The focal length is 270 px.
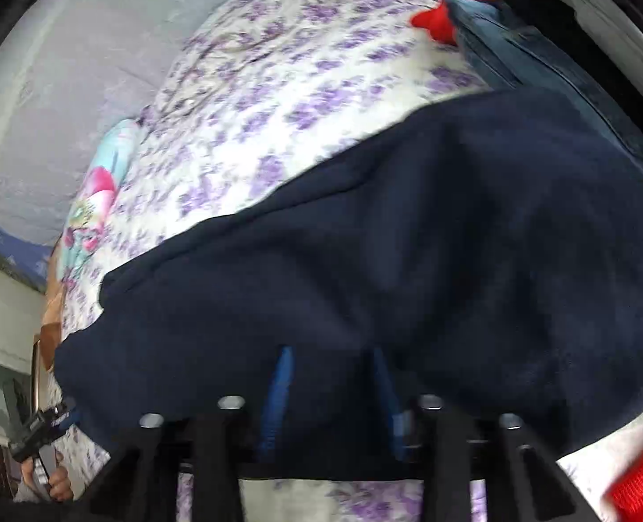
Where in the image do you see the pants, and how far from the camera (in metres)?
(420, 256), 0.110 metres

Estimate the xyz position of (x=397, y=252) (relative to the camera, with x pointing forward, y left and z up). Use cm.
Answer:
(11.4, -3.2, 0.4)

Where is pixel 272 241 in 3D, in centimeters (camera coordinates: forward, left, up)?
(14.0, 2.5, 1.0)

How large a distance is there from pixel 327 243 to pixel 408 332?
0.055 meters

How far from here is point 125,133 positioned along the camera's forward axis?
22.03 inches

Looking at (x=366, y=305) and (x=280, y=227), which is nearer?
(x=366, y=305)

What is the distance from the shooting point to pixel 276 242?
5.48 inches

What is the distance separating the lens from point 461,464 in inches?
1.60

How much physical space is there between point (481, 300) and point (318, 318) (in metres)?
0.070

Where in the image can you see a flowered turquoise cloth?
(96, 202)

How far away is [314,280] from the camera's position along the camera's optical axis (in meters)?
0.126

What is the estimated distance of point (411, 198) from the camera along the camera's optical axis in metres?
0.118

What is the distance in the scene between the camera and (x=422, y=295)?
0.103 m

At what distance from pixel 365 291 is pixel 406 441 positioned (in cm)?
6.8

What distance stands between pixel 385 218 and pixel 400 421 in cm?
8.5

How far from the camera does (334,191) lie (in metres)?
0.139

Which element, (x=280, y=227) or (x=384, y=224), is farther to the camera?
(x=280, y=227)

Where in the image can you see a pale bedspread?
(87, 69)

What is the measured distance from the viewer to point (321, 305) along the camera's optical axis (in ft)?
0.396
